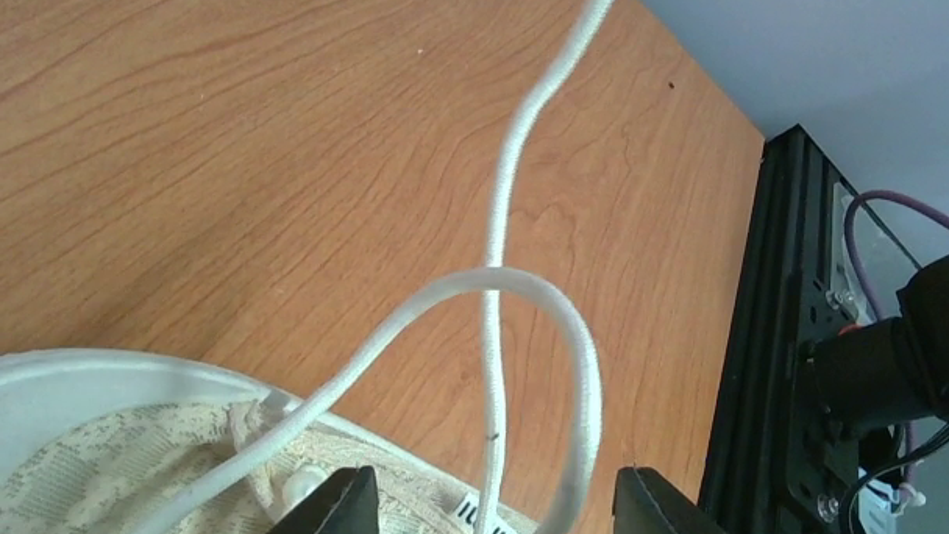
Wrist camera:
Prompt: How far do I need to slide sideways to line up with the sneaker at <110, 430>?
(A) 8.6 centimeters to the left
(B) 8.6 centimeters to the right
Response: A

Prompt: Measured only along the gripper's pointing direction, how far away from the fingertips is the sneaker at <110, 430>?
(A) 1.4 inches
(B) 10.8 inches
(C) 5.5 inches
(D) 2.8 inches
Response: A

